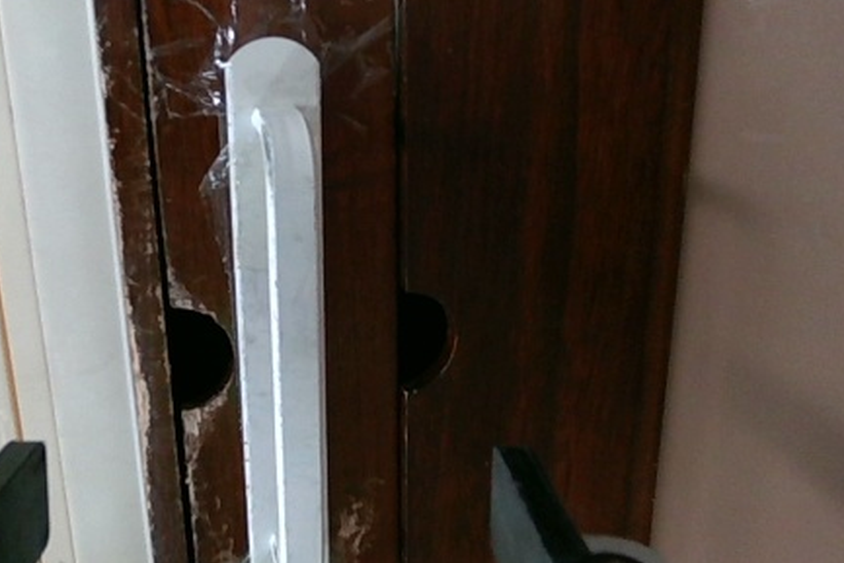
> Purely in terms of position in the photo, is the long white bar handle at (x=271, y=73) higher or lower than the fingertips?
In the photo, the long white bar handle at (x=271, y=73) appears higher than the fingertips.
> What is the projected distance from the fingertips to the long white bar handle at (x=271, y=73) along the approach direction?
The long white bar handle at (x=271, y=73) lies ahead of the gripper tips, along the gripper axis, by 89 mm.
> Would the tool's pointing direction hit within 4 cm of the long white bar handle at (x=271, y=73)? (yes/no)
No.
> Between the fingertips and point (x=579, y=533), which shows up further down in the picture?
In the picture, point (x=579, y=533) appears further down.
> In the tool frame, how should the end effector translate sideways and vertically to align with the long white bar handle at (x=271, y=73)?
To line the gripper up with the long white bar handle at (x=271, y=73) in its own frame, it should move 3 mm to the left and 72 mm up.
